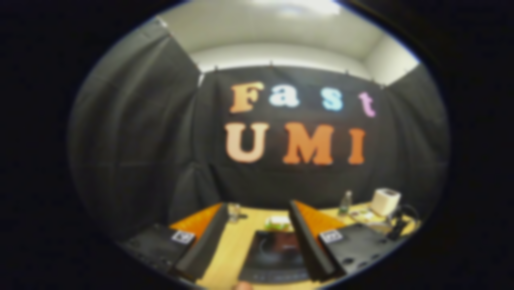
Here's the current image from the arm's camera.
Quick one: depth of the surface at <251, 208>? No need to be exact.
766mm
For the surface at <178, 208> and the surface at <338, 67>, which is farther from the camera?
the surface at <338, 67>
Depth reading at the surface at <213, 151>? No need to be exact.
940mm
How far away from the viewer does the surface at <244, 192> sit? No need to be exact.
864mm
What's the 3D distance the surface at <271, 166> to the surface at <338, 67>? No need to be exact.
1386mm
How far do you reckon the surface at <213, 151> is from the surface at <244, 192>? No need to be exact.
417mm
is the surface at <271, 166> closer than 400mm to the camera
no
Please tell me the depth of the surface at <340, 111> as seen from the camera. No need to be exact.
818mm
